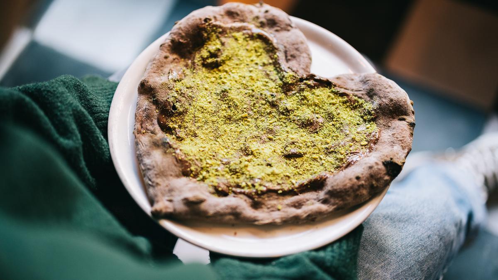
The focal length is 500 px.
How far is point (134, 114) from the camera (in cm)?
51.2
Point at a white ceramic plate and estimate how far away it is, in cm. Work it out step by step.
Pixel: (229, 234)
Edge pixels: (110, 147), (385, 191)
Apparent size = √((385 − 110)² + (191 − 147)²) = 278 px
Actual size ≈ 26.0 cm
Depth = focal length × actual size / apparent size = 500 × 26.0 / 278 = 46.8 cm
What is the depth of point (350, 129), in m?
0.51
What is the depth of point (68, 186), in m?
0.41
